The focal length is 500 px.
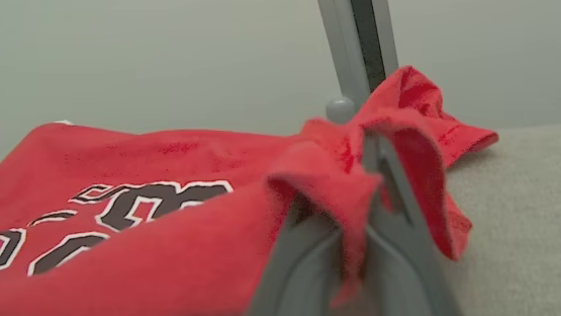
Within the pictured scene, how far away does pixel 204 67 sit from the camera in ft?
2.122

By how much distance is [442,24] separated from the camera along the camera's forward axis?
1.776 ft

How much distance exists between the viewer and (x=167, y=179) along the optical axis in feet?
1.095

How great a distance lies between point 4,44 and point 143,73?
19.5 cm

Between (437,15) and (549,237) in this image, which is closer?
(549,237)

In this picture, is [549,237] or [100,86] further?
[100,86]

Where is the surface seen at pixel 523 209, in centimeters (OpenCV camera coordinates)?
(11.6, 2.5, 22.5)

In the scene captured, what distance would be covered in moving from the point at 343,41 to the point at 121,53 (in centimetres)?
28.9

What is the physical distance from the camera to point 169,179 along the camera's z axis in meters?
0.333

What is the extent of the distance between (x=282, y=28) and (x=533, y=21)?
11.37 inches

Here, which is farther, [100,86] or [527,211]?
[100,86]

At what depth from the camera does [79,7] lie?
2.113 ft

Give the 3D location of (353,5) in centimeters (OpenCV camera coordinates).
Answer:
(8.6, -18.1, 56.9)

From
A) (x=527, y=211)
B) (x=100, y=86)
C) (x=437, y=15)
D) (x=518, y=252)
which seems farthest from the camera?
(x=100, y=86)

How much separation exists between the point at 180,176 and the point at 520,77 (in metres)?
0.424

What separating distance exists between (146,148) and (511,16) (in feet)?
1.334

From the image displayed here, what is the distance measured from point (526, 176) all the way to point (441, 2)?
34.0 centimetres

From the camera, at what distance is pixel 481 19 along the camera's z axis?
52.3 cm

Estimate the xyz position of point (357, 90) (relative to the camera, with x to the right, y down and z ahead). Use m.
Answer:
(0.098, -0.087, 0.621)

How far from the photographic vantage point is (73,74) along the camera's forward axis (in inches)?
27.94

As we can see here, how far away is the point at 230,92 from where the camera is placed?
659mm

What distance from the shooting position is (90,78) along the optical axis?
2.315ft

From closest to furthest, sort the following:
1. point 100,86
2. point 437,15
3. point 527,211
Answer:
point 527,211
point 437,15
point 100,86
